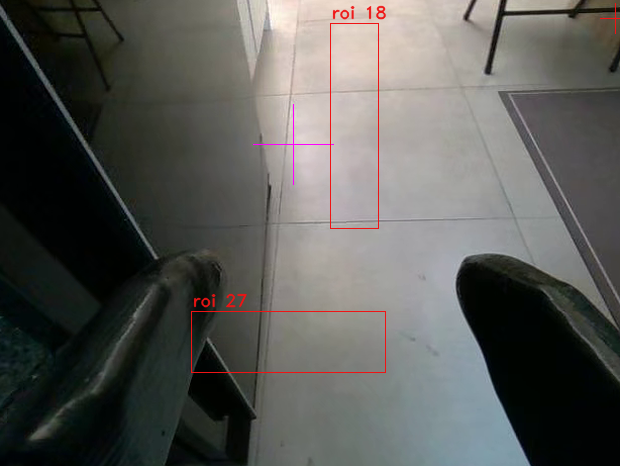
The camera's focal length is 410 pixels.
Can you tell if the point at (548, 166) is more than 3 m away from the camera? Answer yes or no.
No

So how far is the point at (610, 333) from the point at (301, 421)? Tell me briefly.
Around 0.730 m, point to point.

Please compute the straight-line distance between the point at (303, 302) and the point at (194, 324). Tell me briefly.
That's roughly 0.788 m.

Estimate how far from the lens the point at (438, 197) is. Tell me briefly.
Maybe 1.027 m.

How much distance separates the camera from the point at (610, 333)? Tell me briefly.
Approximately 0.065 m.

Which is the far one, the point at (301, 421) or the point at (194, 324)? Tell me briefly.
I'd go with the point at (301, 421).

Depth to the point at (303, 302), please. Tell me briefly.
Estimated at 0.865 m.

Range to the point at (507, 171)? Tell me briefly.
I'd estimate 1.071 m.

